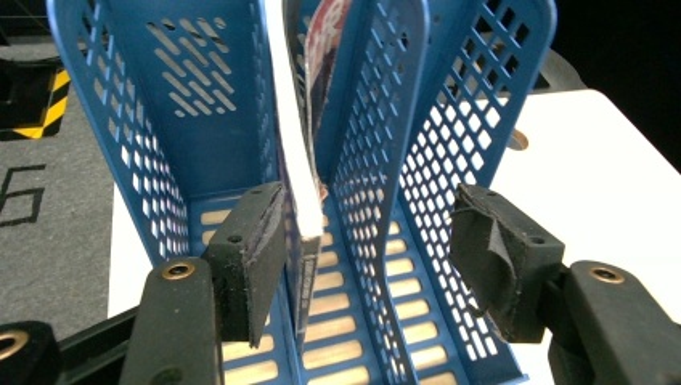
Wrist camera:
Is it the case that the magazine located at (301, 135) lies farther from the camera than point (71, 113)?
No
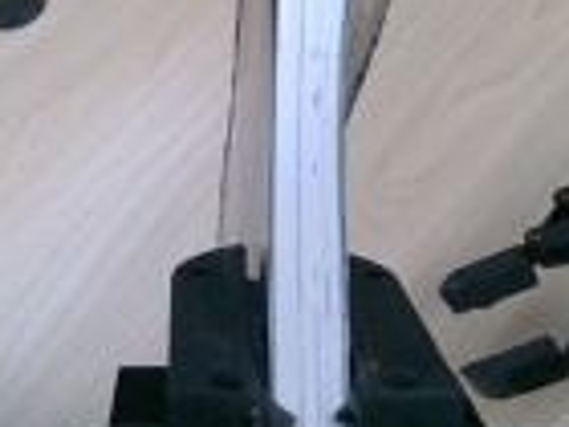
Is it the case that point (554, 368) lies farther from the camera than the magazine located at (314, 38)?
Yes
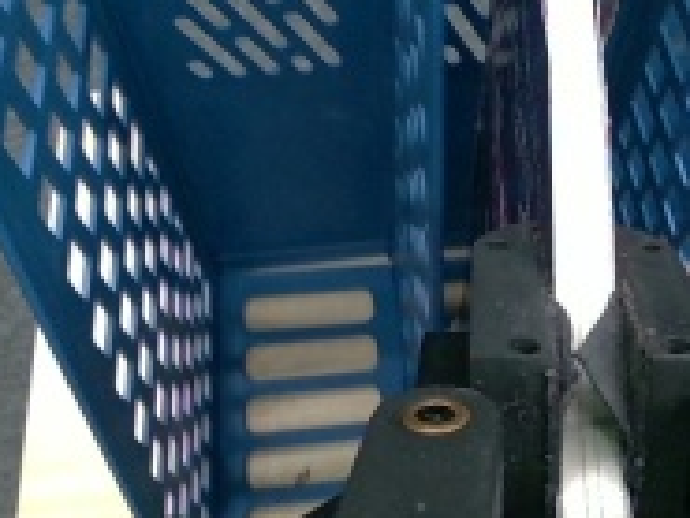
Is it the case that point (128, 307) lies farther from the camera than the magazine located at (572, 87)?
Yes
